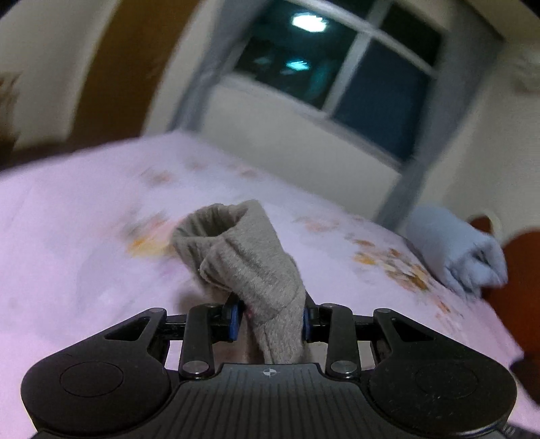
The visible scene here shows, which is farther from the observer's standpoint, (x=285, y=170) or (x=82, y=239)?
(x=285, y=170)

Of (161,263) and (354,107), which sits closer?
(161,263)

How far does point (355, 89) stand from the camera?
1.596 m

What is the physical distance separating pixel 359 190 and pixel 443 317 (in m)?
1.310

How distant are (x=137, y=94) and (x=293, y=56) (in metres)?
1.185

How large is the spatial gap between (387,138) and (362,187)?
45.9 cm

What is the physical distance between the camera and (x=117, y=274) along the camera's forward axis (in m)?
0.298

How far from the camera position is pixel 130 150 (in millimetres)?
690

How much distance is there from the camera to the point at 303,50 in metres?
1.487

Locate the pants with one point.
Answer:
[246,263]

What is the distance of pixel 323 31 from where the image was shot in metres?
1.411

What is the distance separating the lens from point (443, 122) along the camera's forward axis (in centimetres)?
147.8

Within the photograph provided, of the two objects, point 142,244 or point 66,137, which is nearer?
point 142,244

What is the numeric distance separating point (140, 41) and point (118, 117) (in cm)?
64.6

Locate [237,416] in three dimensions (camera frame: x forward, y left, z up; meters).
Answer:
(0.045, 0.007, -0.040)

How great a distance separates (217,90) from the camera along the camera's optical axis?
5.076 ft

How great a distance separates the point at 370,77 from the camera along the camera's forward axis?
1.546m

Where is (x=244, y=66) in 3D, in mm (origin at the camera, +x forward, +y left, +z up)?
(1540, 188, 1229)
